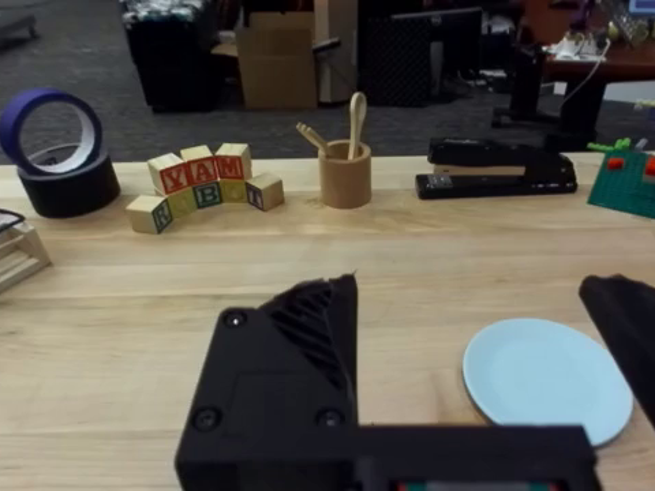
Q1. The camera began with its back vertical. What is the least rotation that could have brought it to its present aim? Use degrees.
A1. 36

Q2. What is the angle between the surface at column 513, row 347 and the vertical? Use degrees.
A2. 88

